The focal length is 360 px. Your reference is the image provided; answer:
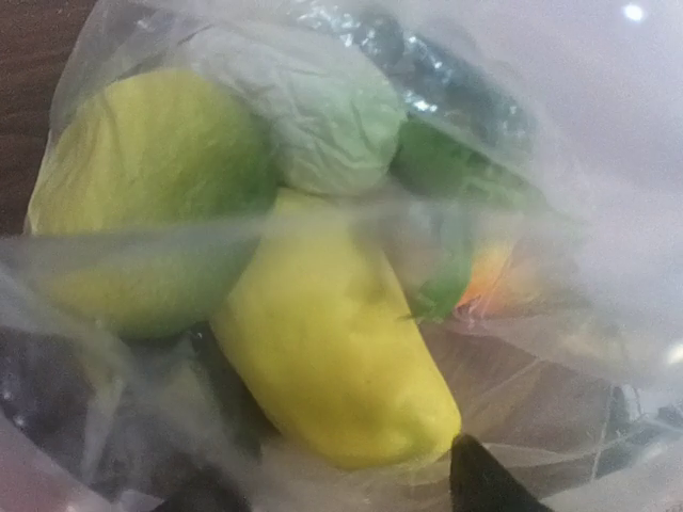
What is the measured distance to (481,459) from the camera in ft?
0.249

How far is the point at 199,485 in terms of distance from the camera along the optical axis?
0.064 metres

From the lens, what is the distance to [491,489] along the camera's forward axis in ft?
0.216

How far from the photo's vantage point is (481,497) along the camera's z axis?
68mm

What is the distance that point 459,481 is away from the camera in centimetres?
8.5

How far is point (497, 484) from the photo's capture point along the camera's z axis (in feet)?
0.214
